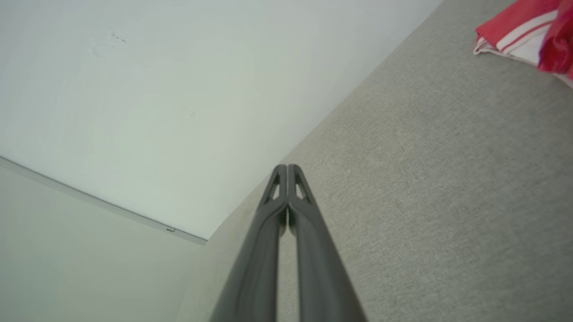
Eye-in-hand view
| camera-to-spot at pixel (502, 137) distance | 0.160 metres |
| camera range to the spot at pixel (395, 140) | 0.246 metres |
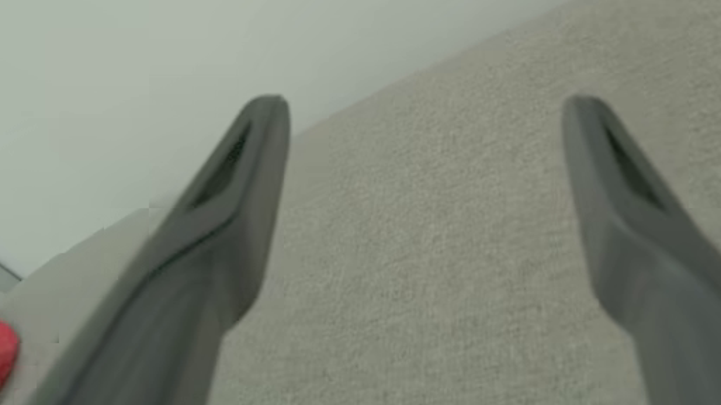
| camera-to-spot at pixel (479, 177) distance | 0.347 metres |
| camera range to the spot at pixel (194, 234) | 0.083 metres |
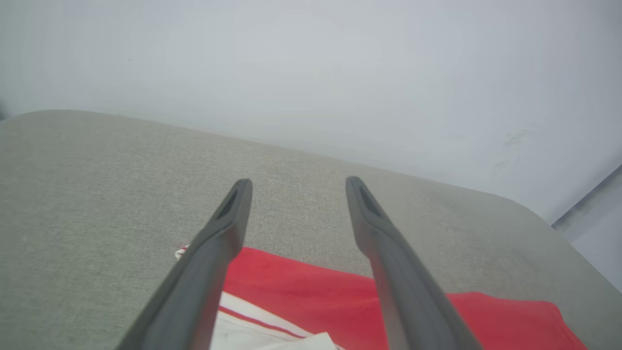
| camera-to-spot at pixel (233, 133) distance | 0.618 metres |
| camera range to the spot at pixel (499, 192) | 0.825 metres |
